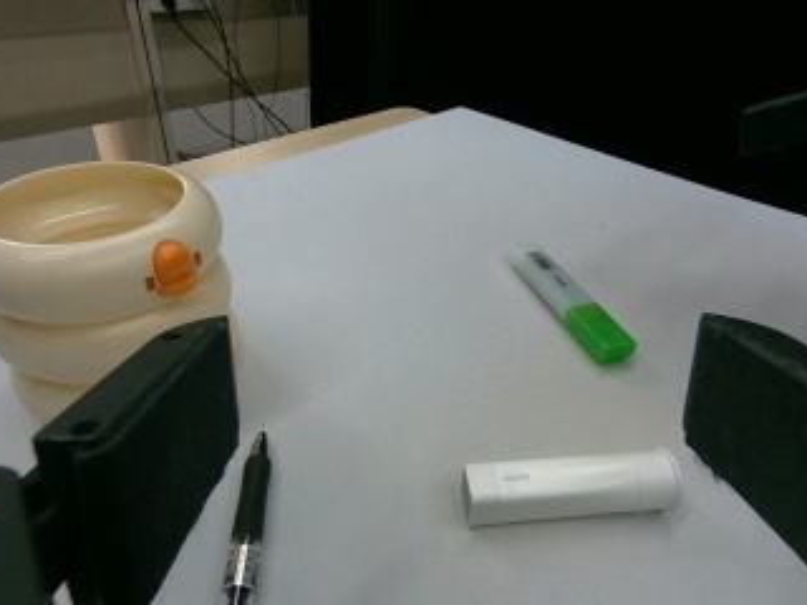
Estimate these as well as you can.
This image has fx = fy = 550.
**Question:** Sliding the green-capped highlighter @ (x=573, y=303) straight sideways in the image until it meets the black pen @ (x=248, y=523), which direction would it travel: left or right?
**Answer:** Left

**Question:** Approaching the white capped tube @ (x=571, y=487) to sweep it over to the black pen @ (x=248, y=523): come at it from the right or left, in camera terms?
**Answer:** Right

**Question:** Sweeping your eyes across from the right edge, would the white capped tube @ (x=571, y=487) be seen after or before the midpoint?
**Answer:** Before

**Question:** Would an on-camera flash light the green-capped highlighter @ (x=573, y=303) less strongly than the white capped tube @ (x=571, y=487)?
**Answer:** Yes

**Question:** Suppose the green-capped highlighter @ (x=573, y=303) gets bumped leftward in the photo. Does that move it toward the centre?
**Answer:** Yes

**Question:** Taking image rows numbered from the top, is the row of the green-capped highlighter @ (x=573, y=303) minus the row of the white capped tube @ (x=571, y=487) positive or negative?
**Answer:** Negative

